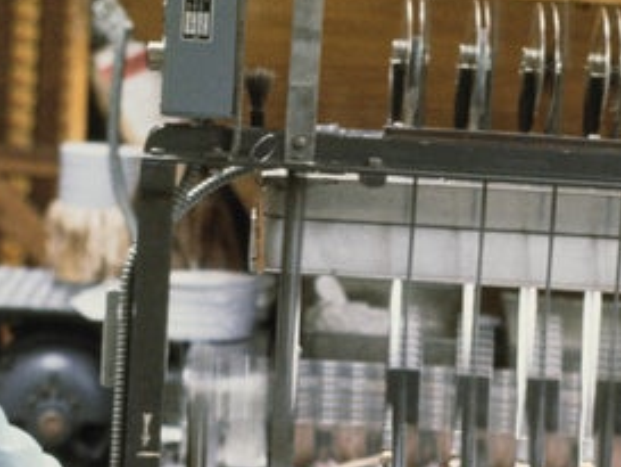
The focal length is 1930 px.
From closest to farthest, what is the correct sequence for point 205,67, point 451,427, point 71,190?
1. point 205,67
2. point 451,427
3. point 71,190

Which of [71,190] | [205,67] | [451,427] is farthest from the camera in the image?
[71,190]

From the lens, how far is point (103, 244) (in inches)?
246

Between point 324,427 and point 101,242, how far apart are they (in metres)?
3.11

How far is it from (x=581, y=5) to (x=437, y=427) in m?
0.73

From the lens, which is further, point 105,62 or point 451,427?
point 105,62

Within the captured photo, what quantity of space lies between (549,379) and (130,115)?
4.24 metres

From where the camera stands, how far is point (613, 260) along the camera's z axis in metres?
2.82

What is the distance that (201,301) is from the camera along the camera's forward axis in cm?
556

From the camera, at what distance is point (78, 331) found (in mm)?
6117

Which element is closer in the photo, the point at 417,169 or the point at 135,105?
the point at 417,169

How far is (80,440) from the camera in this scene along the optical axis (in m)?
5.96

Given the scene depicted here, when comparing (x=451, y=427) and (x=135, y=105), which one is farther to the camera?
(x=135, y=105)

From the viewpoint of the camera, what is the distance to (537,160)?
2552 mm

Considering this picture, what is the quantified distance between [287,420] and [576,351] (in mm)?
1337

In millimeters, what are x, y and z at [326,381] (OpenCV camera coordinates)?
(26, 245, 3203)

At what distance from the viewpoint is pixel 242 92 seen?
8.47ft

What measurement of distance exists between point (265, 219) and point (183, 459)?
44.4 inches

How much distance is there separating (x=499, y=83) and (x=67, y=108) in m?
3.72

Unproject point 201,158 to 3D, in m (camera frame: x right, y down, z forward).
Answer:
(-0.14, -0.10, 2.54)

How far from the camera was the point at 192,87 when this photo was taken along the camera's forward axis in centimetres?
250

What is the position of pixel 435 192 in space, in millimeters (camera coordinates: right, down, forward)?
(180, -59, 2780)

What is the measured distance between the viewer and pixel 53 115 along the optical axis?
713 centimetres
